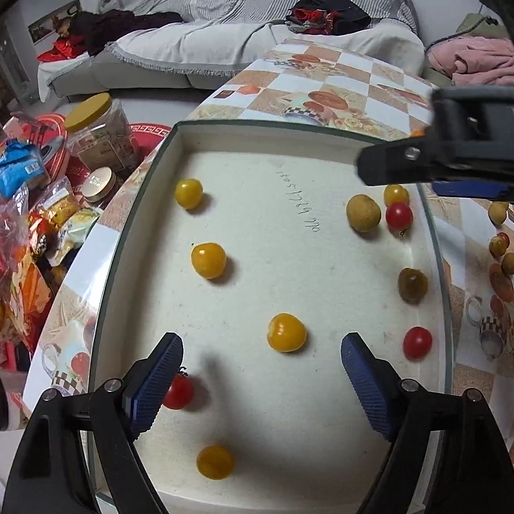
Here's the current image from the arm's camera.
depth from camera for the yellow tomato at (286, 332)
The yellow tomato at (286, 332) sits about 5.0 in away.
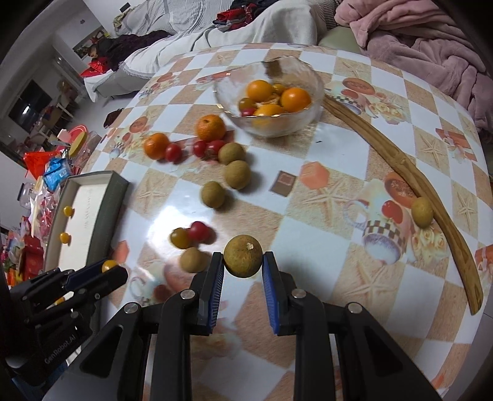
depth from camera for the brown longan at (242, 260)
The brown longan at (242, 260) sits about 4.3 in away.
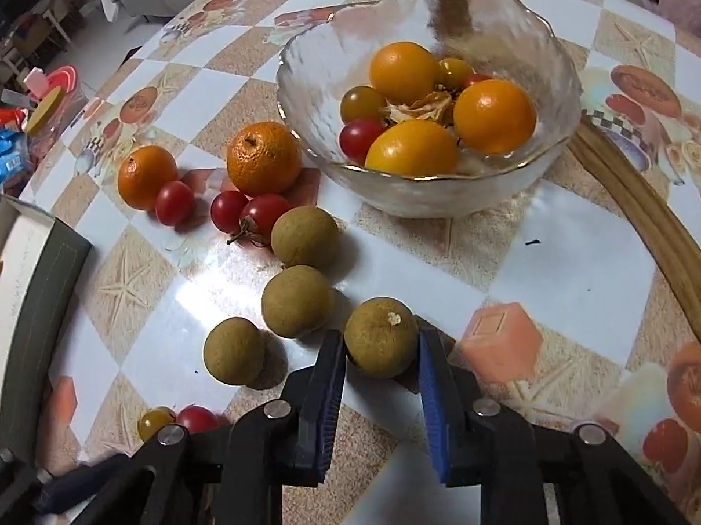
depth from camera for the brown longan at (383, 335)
The brown longan at (383, 335) sits about 4.3 in away.
